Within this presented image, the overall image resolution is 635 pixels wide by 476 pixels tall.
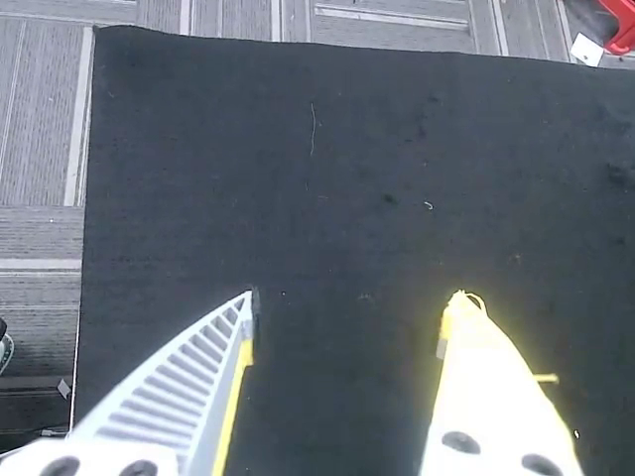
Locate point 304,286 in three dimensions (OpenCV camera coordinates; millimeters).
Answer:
(-2, 38, 314)

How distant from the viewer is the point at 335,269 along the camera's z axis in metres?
0.32

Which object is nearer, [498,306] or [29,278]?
[498,306]

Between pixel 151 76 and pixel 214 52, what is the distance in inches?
2.06

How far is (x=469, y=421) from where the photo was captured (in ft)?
0.27

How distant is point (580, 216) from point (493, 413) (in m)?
0.33

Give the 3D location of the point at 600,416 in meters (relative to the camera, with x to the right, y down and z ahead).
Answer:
(0.209, 0.131, 0.320)

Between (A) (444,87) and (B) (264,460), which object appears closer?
(B) (264,460)

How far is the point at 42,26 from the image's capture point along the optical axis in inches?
37.42

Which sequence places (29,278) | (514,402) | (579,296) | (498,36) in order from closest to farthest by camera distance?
(514,402) < (579,296) < (29,278) < (498,36)

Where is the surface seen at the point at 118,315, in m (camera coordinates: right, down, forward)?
(-0.121, 0.054, 0.292)

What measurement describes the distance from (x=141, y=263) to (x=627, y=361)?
0.36 m

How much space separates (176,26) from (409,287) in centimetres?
93.1

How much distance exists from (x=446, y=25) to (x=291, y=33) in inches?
15.79

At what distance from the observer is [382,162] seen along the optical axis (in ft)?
1.14

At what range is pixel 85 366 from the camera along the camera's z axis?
28.1cm

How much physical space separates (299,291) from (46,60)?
0.91m

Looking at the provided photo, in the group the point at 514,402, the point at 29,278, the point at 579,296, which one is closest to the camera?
the point at 514,402

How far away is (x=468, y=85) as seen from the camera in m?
0.38

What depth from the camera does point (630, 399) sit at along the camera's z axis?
326 millimetres

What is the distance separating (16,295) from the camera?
804mm

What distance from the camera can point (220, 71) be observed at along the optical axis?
1.142 ft
